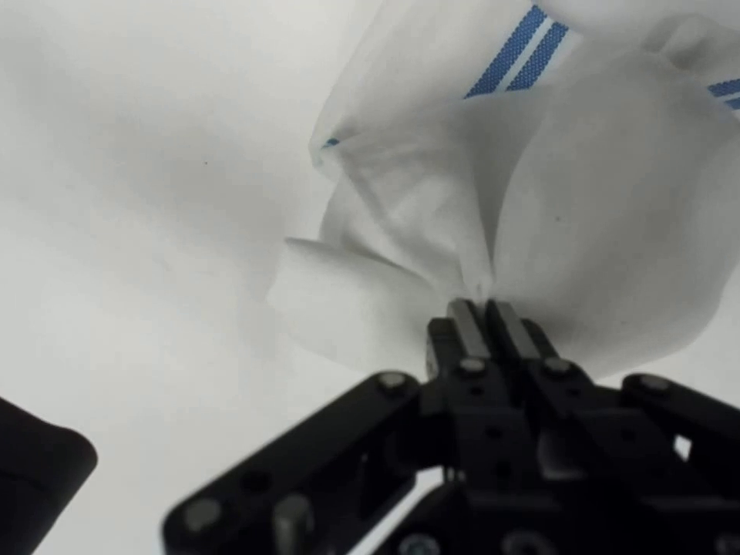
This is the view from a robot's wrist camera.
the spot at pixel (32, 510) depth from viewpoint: 19.2 centimetres
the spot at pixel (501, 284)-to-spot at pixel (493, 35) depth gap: 11.7 centimetres
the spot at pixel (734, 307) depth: 33.1 centimetres
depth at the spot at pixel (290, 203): 34.6 centimetres
